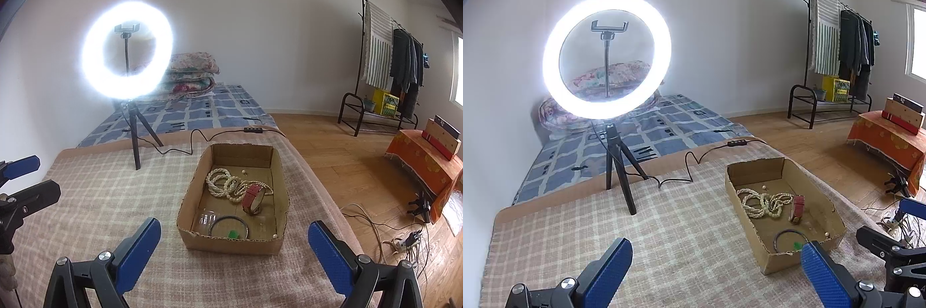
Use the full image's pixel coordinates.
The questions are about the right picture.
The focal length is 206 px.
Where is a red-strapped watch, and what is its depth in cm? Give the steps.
Position in the image: (797, 207)
Edges: (795, 223), (799, 194)
Apparent span = sqrt((799 - 795)^2 + (223 - 194)^2) = 29 px
Actual span: about 5.7 cm
Depth = focal length * actual span / apparent span = 206 * 5.7 / 29 = 40.5 cm
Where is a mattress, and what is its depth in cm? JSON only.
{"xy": [634, 132], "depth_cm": 88.5}
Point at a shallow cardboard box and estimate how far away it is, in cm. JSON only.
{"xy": [803, 178], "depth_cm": 44.3}
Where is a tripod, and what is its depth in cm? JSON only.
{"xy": [621, 173], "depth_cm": 42.4}
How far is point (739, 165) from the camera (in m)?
0.484
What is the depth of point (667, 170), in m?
0.574
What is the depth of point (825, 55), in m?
1.536
